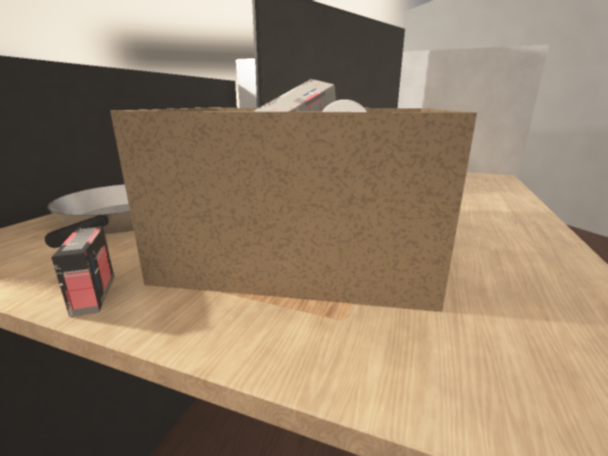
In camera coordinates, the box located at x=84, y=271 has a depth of 365 mm.
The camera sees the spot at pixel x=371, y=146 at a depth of 335 mm.
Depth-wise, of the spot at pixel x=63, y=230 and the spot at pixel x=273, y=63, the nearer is the spot at pixel x=63, y=230.
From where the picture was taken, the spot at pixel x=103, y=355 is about 342 mm away.
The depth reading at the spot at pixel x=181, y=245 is 412 mm.
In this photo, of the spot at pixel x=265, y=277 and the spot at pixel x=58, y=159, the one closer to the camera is the spot at pixel x=265, y=277.
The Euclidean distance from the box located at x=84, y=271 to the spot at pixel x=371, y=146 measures 338 mm.
